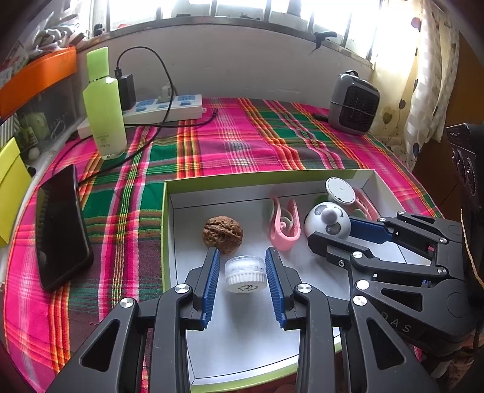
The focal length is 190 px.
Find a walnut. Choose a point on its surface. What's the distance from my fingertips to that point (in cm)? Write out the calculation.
Where the fingertips would meet: at (241, 254), depth ≈ 13.1 cm
Walnut: at (223, 234), depth ≈ 12.8 cm
Forward = object depth − fingertip depth = 12.8 − 13.1 = -0.3 cm
Right of the fingertips ≈ -1.3 cm
Down from the fingertips ≈ -1.5 cm
Total distance = √(forward² + right² + down²) = √((-0.3)² + (-1.3)² + (-1.5)²) = 2.0 cm
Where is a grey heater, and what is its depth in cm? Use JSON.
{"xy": [352, 104], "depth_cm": 29.4}
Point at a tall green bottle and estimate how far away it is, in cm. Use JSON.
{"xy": [104, 106], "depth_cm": 15.5}
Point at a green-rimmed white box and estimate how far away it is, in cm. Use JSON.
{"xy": [242, 179], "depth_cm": 15.6}
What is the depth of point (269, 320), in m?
0.11
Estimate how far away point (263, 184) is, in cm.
16.6
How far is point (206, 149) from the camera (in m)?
0.23
